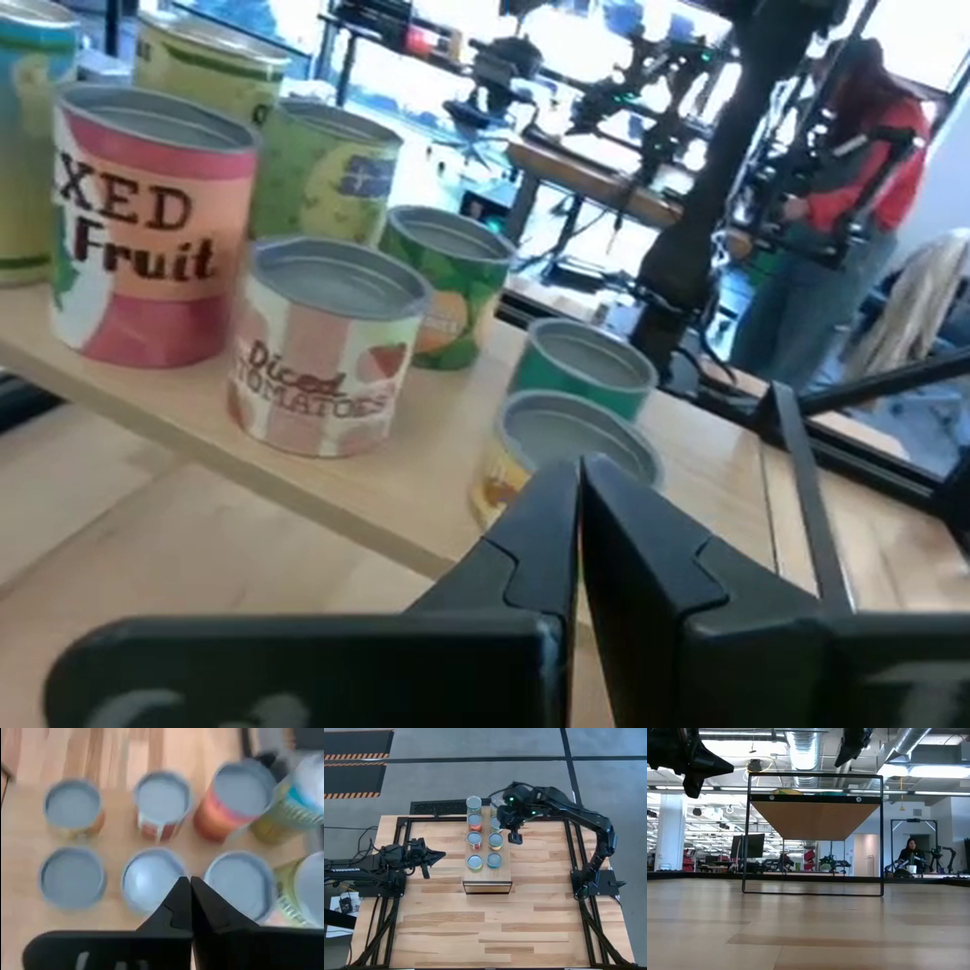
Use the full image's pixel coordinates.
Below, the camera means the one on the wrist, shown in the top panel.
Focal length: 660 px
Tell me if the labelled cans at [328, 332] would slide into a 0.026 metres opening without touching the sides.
no
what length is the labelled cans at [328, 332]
0.084 metres
